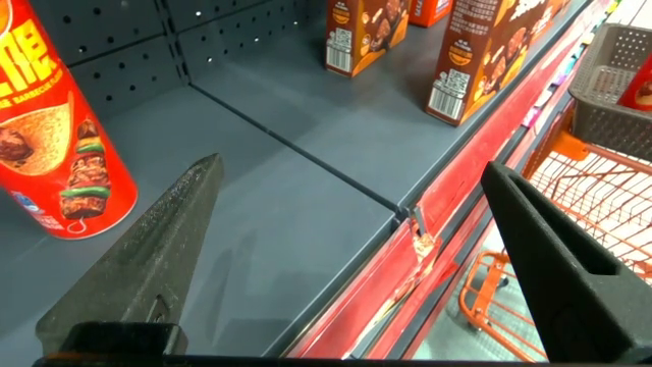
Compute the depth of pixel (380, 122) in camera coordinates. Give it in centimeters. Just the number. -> 34
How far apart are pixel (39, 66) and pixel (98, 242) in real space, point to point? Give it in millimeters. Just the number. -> 124
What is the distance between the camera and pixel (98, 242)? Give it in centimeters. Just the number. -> 24
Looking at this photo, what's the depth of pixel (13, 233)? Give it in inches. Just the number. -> 10
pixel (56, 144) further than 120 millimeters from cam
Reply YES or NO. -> YES
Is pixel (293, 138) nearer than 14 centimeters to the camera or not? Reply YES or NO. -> NO
